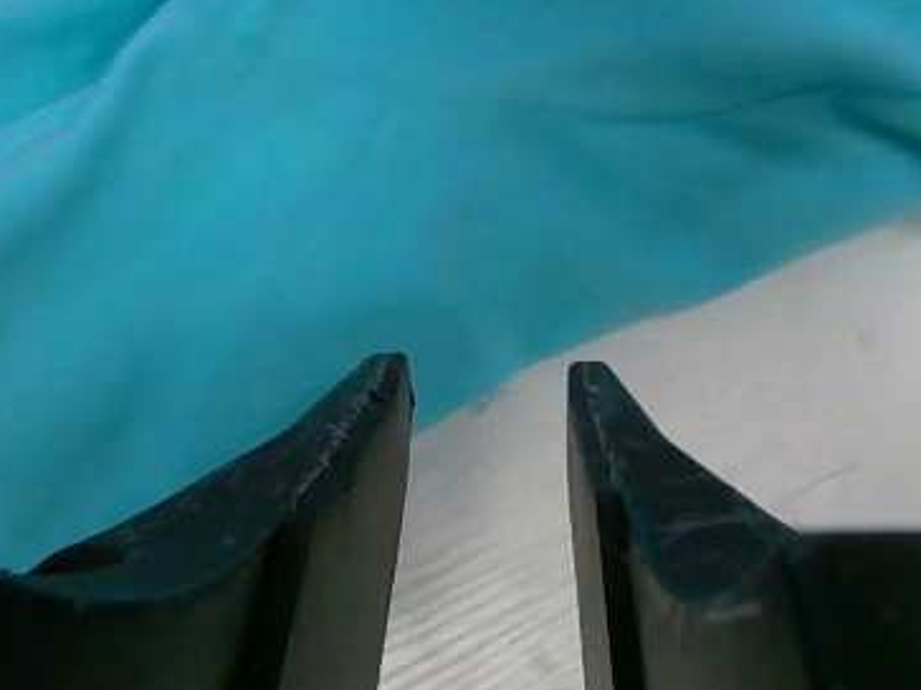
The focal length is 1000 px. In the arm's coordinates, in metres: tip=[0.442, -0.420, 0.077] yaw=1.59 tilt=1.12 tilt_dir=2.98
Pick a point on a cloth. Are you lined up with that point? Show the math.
Cloth: at (226, 31)
Spot straight below the gripper: (404, 403)
Error right in the image ≈ -0.039 m
Error up in the image ≈ 0.068 m
Image right, in the arm's axes = (cos(yaw), sin(yaw)) = (cos(1.59), sin(1.59)) = (-0.019, 1.000)
Image up, in the arm's axes = (-sin(yaw), cos(yaw)) = (-1.000, -0.019)
Move = error right * image right + error up * image up = -0.039 * (-0.019, 1.000) + 0.068 * (-1.000, -0.019) = (-0.067, -0.040) m
Target = tip + move = (0.442, -0.420) + (-0.067, -0.040) = (0.375, -0.460) m
Distance to move = sqrt((-0.067)^2 + (-0.040)^2) = 0.078 m
Lined up (within 0.02 m)? 0.078 >= 0.02, so no
